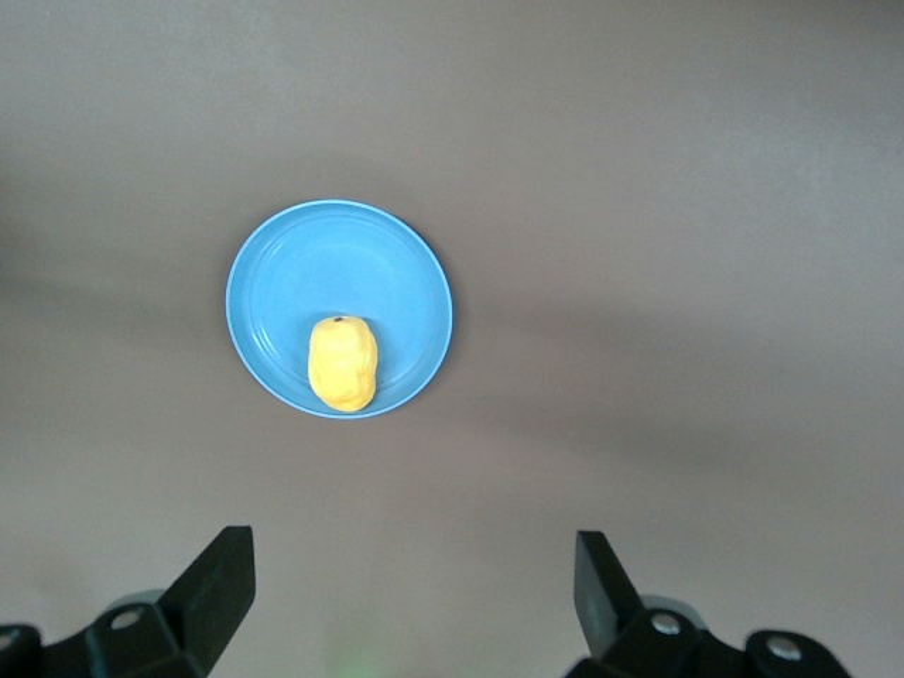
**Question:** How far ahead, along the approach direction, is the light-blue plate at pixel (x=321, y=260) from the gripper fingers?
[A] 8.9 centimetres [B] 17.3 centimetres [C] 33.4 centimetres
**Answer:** C

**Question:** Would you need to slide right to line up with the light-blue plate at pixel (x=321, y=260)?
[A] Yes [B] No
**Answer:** B

